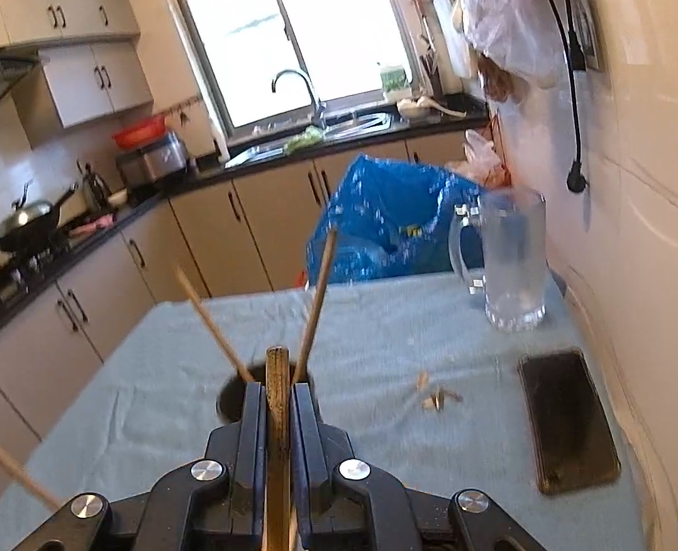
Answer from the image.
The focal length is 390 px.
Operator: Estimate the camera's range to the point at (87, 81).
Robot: 142.4 centimeters
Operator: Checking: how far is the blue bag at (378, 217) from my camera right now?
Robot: 82.8 centimeters
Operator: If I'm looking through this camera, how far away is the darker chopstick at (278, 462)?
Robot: 9.6 centimeters
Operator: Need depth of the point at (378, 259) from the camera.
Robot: 82.8 centimeters
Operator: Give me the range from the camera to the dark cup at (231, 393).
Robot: 30.3 centimeters
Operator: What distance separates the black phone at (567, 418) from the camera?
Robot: 29.7 centimeters
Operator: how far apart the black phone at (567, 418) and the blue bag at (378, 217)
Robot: 60.2 centimeters
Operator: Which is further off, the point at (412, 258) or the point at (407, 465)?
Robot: the point at (412, 258)
